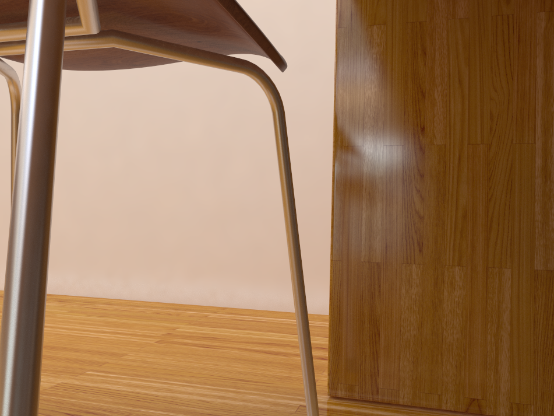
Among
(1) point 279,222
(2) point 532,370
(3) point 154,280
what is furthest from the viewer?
(3) point 154,280

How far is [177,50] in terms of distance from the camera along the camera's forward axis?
40 cm

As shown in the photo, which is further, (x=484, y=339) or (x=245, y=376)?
(x=245, y=376)

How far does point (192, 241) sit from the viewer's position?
1331mm

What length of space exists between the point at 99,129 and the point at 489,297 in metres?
1.15

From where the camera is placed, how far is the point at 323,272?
1.23 m

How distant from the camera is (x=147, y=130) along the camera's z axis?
138cm

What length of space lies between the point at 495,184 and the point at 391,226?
127 millimetres

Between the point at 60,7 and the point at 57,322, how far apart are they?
100 cm

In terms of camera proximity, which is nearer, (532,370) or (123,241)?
(532,370)

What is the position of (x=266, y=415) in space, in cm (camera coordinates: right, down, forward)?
(-1, 23, 58)

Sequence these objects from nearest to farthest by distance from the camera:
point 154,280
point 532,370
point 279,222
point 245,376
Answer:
point 532,370, point 245,376, point 279,222, point 154,280

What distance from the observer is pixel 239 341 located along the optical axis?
3.05 ft

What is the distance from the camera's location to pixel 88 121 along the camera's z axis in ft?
4.69

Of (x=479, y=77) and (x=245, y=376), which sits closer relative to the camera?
(x=479, y=77)

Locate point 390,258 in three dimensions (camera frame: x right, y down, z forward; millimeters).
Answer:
(137, 61, 625)

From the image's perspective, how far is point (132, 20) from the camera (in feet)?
1.21

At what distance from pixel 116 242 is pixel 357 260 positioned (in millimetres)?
924

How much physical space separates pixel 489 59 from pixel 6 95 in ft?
4.55

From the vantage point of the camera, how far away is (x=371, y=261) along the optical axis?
2.07ft

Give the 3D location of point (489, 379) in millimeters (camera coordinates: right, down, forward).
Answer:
(242, 195, 590)

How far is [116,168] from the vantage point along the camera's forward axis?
4.59ft

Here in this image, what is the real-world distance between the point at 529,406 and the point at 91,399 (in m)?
0.50
